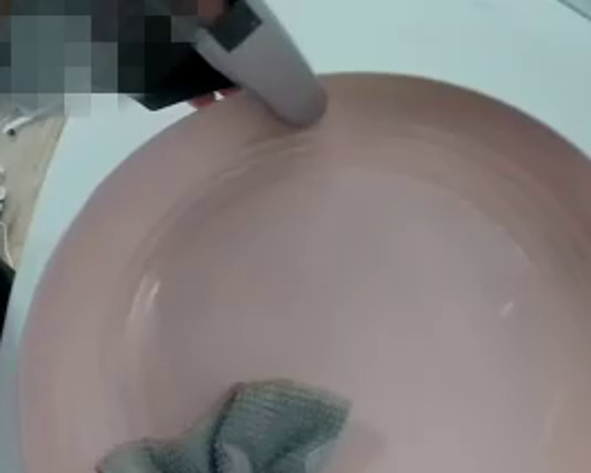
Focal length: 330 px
camera depth of the point at 298,185 (centimetres) = 17
camera depth of the grey knitted cloth seen at 241,440 (centimetres) = 10
camera depth of the point at 7,227 (centimetres) = 141
camera depth of the point at 9,403 (centimetres) = 12
camera depth of the point at 387,178 (centimetres) = 17
